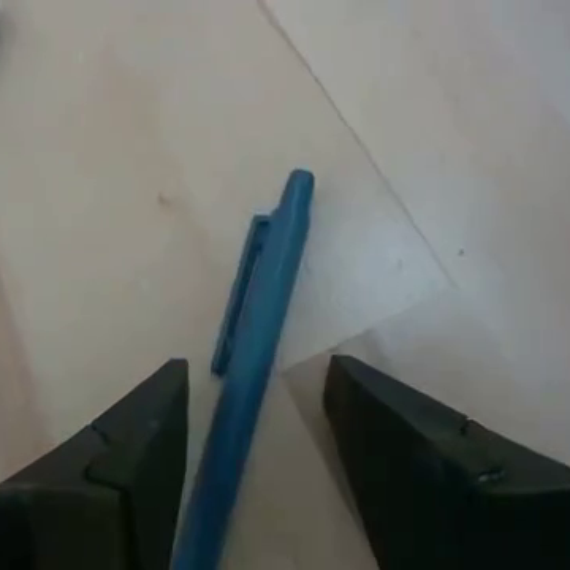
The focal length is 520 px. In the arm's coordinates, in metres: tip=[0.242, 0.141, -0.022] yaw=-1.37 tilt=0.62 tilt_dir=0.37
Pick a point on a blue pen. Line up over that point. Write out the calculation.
Blue pen: pixel (249, 349)
Where the gripper would land: (263, 375)
Offset right in the picture: about -0.003 m
Offset up in the picture: about 0.005 m
Picture right, in the arm's axes = (cos(yaw), sin(yaw)) = (cos(-1.37), sin(-1.37)) = (0.199, -0.980)
Picture up, in the arm's axes = (-sin(yaw), cos(yaw)) = (0.980, 0.199)
Move = offset right * picture right + offset up * picture up = -0.003 * (0.199, -0.980) + 0.005 * (0.980, 0.199) = (0.004, 0.004) m
Goal = tip + move = (0.242, 0.141) + (0.004, 0.004) = (0.246, 0.145) m
Distance to move = sqrt(0.004^2 + 0.004^2) = 0.006 m
Lined up to begin with (within 0.02 m)? 0.006 < 0.02, so yes
